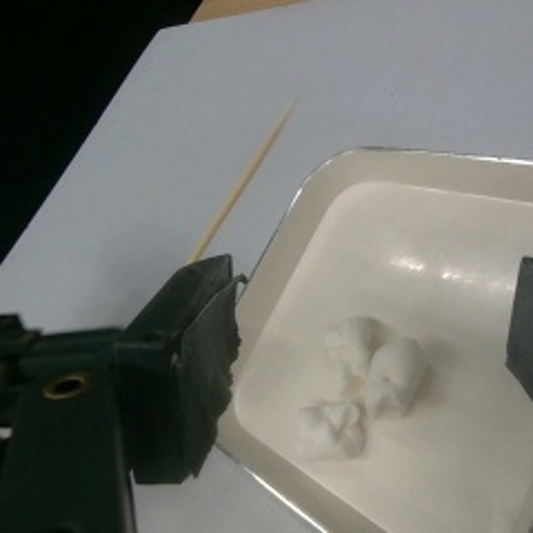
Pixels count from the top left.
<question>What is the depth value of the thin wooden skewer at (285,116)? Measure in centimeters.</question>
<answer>That's 31.7cm.</answer>
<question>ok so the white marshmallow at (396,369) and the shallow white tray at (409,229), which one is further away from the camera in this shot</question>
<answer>My answer is the shallow white tray.</answer>
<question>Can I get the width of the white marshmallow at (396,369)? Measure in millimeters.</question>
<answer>It measures about 18mm.</answer>
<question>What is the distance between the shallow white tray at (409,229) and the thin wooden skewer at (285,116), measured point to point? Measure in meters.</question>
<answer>Around 0.143m.</answer>
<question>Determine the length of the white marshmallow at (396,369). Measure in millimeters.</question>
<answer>It's about 30mm long.</answer>
